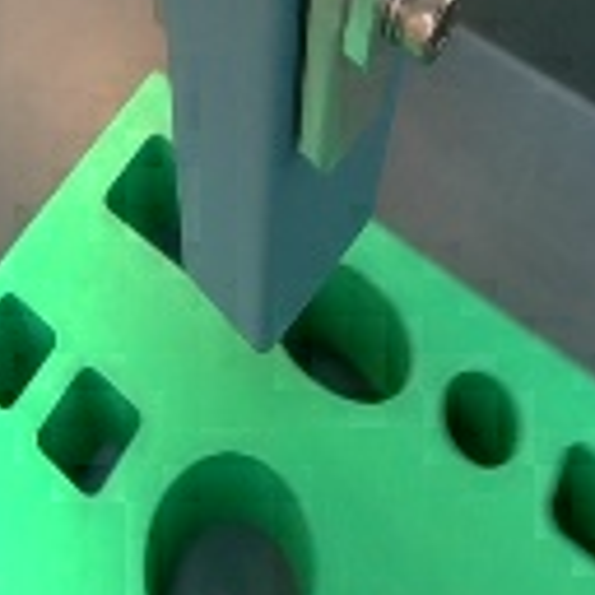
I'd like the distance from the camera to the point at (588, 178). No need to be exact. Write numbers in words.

Fourteen inches.

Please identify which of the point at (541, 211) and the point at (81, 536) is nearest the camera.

The point at (81, 536).

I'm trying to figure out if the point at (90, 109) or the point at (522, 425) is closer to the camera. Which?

The point at (522, 425).

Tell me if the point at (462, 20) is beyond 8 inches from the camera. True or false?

True.

